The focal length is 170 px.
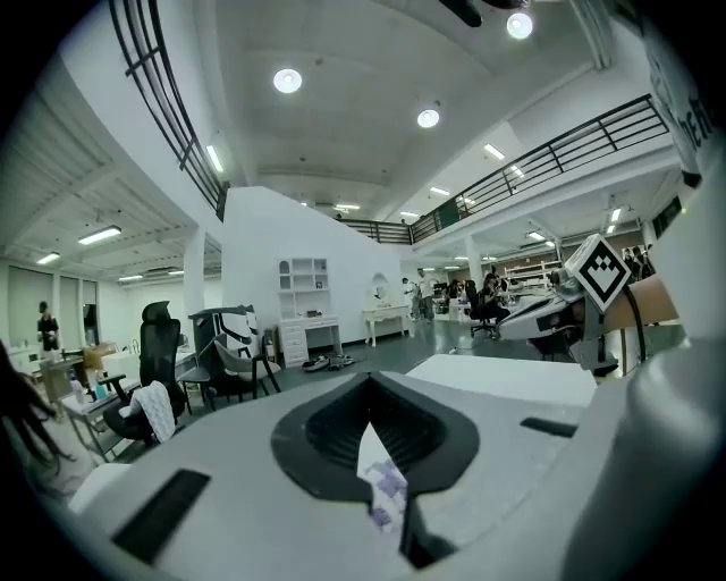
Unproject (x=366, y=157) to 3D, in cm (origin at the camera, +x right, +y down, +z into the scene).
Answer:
(8.6, -468.8, 523.3)

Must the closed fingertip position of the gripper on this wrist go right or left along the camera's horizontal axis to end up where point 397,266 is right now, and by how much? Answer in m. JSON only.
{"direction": "right", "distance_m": 0.871}

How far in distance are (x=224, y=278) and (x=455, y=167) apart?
804.9cm

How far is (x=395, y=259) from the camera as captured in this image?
4495 mm

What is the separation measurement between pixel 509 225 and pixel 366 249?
369.9cm

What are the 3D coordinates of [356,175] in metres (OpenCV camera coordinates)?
(-0.312, -4.560, 6.159)

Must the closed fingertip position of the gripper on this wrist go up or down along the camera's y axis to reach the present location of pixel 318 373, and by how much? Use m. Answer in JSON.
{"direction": "down", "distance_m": 1.183}

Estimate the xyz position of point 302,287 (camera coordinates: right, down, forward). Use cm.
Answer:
(-121.8, -2.1, 324.9)

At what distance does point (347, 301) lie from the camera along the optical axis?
3684 millimetres

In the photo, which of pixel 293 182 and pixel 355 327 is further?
pixel 293 182

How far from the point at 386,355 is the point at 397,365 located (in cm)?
46.8

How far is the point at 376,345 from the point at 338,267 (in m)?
1.850

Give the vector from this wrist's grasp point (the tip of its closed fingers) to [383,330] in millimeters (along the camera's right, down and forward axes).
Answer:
(442, 922, 3781)

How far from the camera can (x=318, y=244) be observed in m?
3.510

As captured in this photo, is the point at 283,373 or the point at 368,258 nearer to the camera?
the point at 283,373

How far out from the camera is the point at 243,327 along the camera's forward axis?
1.920 metres

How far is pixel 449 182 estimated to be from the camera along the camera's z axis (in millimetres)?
6256

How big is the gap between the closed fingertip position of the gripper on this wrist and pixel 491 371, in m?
0.586

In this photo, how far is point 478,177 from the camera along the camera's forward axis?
18.982 feet

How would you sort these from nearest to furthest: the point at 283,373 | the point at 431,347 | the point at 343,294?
1. the point at 283,373
2. the point at 431,347
3. the point at 343,294

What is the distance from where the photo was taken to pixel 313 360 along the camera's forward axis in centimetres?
258.7

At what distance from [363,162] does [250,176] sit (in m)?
3.945

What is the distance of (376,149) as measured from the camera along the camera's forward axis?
4899 mm

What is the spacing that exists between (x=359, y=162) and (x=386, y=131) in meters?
1.589

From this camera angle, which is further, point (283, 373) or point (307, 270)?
point (307, 270)

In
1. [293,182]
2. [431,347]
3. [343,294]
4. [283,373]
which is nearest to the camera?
[283,373]

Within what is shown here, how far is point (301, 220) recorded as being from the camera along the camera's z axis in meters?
3.402
